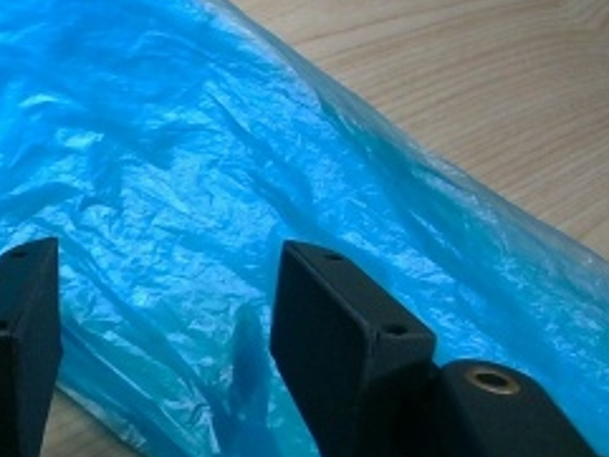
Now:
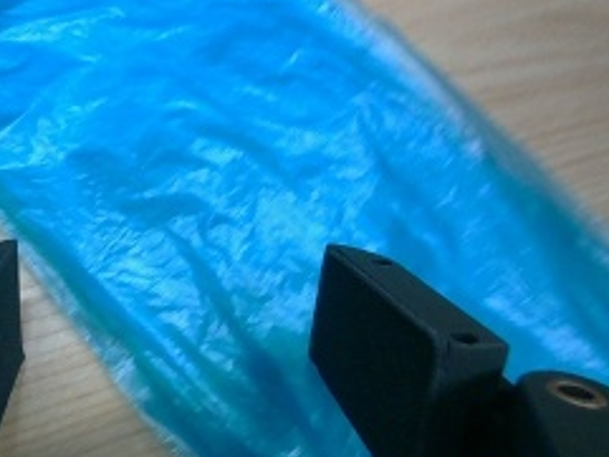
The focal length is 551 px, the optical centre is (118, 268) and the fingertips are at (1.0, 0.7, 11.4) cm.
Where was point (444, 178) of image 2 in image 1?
[291, 131]
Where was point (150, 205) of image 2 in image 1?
[21, 200]
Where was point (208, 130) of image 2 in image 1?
[68, 119]
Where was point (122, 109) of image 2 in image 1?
out of view
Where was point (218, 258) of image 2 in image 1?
[91, 239]
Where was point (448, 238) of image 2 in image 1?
[302, 185]
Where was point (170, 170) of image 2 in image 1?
[37, 164]
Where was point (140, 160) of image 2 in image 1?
[7, 159]
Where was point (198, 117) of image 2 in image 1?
[57, 108]
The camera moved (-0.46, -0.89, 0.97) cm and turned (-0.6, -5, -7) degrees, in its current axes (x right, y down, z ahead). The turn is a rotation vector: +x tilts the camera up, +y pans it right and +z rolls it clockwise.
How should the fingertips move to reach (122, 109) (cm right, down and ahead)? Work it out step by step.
Same point in image 1: out of view, so can't triangulate
Depth: about 13.3 cm
Right of the camera = (x - centre x) * depth / focal length = (122 - 118) * 13.3 / 551 = 0.1 cm
Down from the camera = (y - centre y) * depth / focal length = (109 - 268) * 13.3 / 551 = -3.8 cm
Offset = (right, down, depth) - fingertips = (0.1, -3.8, 13.3) - (1.0, 0.7, 11.4) = (-0.9, -4.5, 1.9) cm
If I closed now, would that point be between the fingertips? no
